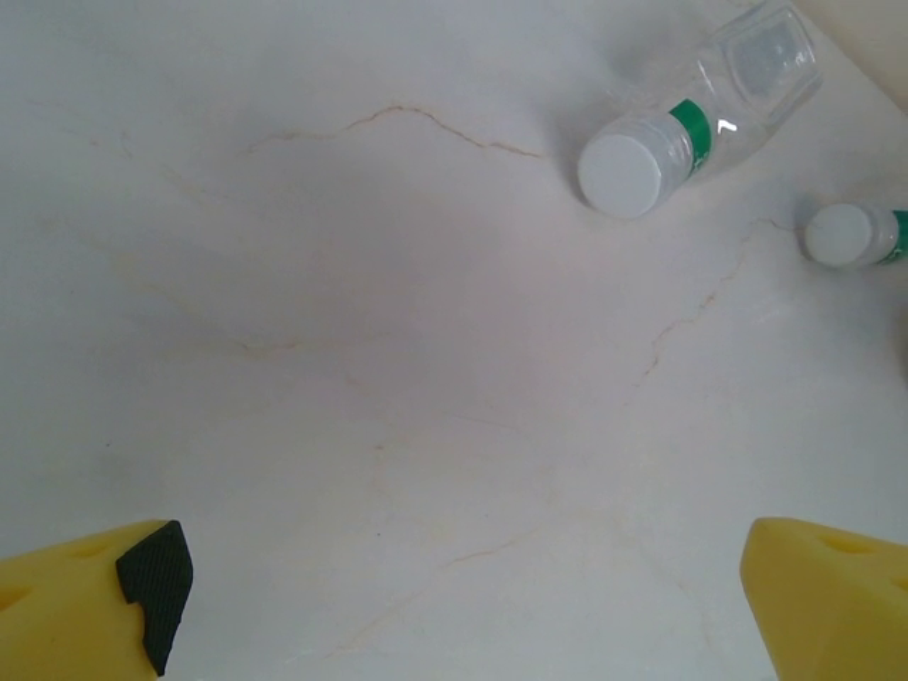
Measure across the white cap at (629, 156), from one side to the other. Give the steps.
Actual span ≈ 3.6 cm
Opposite edges: (607, 128), (663, 199)
Span in pixels = √((663 − 607)² + (199 − 128)²) = 90 px
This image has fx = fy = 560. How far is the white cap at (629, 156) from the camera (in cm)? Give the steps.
Depth = focal length × actual span / span in pixels = 560 × 3.6 / 90 = 22.4 cm
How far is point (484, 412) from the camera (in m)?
0.202
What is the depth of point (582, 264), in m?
0.245
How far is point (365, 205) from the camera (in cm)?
19.5
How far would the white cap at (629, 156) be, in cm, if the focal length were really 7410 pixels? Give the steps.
Depth = focal length × actual span / span in pixels = 7410 × 3.6 / 90 = 296.4 cm
